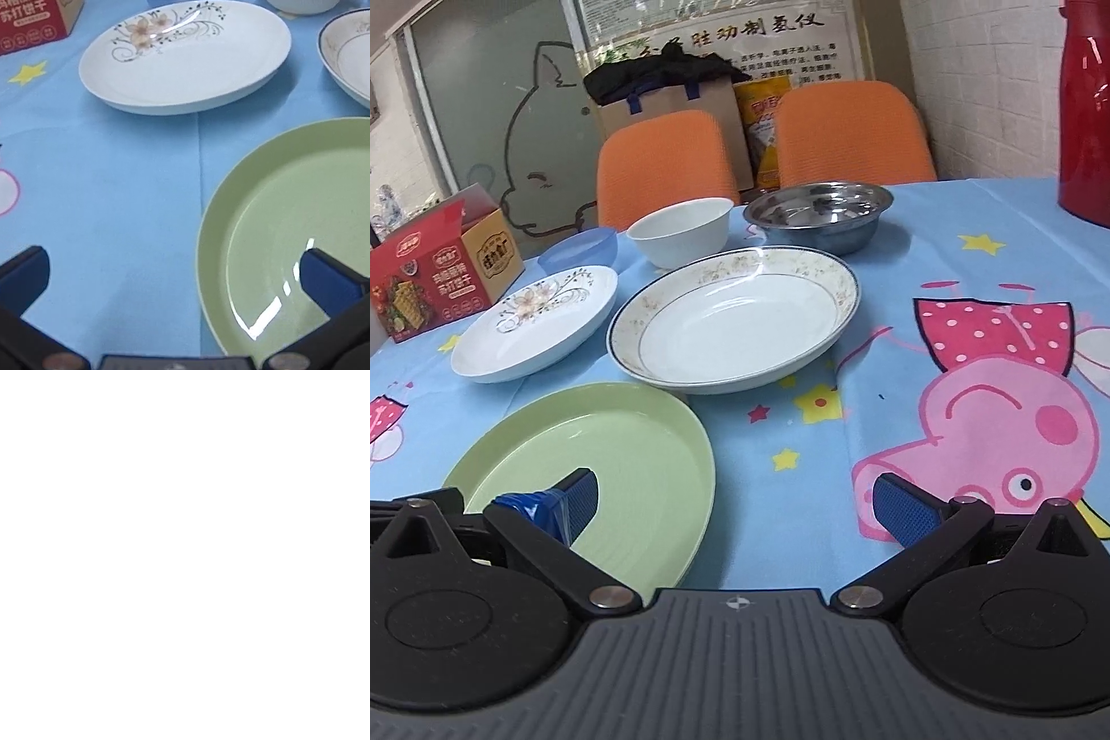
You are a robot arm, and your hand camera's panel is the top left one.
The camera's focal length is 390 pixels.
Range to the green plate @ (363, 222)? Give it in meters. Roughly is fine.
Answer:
0.20 m
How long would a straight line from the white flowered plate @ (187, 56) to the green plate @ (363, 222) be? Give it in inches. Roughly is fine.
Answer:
9 in
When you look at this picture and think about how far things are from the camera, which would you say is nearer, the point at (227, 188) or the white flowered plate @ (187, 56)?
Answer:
The point at (227, 188)
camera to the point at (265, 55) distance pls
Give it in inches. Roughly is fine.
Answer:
12 in
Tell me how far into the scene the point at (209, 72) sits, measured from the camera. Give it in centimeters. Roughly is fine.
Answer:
31 cm
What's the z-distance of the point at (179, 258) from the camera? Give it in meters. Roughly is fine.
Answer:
0.20 m
